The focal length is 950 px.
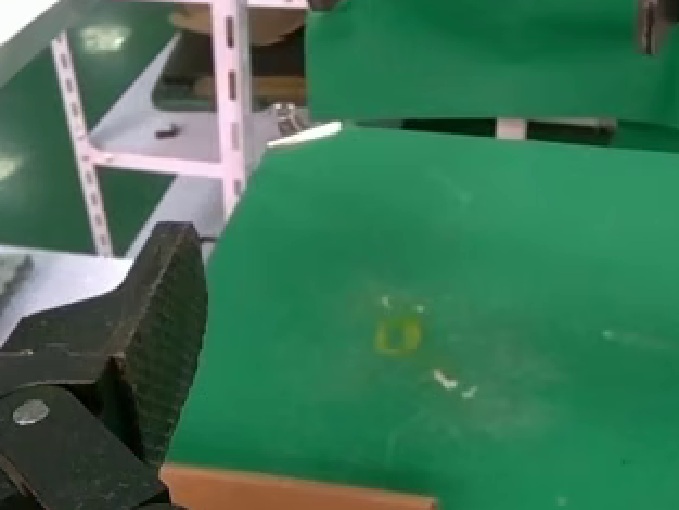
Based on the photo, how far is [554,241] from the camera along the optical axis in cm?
78.2

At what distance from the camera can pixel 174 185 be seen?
227.7cm

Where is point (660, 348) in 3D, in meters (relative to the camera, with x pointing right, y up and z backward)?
(0.236, -0.069, -0.679)

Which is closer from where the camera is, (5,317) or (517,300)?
(517,300)

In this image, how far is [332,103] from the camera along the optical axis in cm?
152.5

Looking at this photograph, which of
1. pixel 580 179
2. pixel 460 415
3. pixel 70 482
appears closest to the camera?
pixel 70 482

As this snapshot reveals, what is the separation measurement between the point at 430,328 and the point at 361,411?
9.5 centimetres

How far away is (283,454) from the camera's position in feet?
2.02

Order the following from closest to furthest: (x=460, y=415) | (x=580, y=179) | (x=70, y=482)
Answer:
(x=70, y=482) < (x=460, y=415) < (x=580, y=179)

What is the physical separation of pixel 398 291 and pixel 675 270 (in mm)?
229

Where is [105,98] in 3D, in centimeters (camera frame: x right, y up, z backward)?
(-64.8, 44.1, -269.6)

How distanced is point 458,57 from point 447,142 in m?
0.58

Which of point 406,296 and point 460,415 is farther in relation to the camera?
point 406,296

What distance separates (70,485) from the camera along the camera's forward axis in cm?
10.0

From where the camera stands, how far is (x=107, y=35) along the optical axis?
3.01 m

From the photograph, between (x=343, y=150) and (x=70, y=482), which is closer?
(x=70, y=482)

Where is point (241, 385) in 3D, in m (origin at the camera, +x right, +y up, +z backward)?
(-0.065, -0.088, -0.665)

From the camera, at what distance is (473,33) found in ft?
4.67

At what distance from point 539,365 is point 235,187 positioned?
36.3 cm

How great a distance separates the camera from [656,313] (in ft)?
2.32

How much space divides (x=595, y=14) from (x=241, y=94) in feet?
2.42

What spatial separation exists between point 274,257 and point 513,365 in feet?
0.72

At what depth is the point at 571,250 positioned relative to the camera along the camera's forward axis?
0.77m
